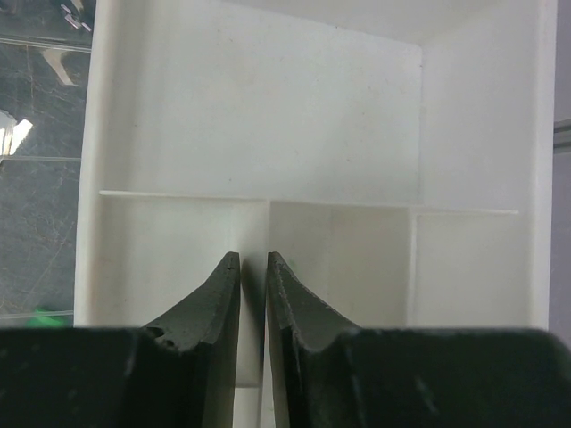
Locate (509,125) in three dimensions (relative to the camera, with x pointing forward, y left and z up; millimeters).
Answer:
(174, -97, 39)

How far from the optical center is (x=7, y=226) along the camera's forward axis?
30.2 cm

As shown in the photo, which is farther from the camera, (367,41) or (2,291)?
(2,291)

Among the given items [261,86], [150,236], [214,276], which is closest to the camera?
[214,276]

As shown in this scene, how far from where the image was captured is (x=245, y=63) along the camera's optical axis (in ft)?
0.566

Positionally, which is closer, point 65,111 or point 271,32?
point 271,32

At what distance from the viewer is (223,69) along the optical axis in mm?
169

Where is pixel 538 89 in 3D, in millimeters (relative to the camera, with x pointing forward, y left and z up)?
(166, -104, 51)

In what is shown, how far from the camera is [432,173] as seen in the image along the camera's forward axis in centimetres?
20.3

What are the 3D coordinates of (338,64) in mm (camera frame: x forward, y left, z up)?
(190, -26, 73)

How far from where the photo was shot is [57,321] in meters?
0.313

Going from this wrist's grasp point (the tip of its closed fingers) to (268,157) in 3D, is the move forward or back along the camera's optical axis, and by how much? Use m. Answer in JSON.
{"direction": "forward", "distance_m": 0.026}

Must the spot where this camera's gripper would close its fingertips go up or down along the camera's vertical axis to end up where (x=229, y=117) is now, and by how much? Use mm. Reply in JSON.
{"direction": "up", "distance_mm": 60}

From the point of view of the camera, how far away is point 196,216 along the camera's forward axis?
0.163m

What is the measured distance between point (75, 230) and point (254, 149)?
0.231m

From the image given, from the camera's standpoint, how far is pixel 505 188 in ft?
0.572

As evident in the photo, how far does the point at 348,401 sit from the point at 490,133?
177mm

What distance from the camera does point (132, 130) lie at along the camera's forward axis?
0.153 meters

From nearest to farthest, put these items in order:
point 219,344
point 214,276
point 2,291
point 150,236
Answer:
point 219,344 < point 214,276 < point 150,236 < point 2,291

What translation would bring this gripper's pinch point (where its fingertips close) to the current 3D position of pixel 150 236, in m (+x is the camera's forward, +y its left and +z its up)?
(0.006, 0.043, 0.008)

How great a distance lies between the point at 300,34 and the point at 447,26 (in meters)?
0.075

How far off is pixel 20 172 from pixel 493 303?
347 millimetres

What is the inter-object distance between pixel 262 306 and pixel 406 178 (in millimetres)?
107

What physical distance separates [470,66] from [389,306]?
122 mm

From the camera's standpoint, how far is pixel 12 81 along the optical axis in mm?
304

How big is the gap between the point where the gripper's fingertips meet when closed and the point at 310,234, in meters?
0.040

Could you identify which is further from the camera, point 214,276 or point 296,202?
point 296,202
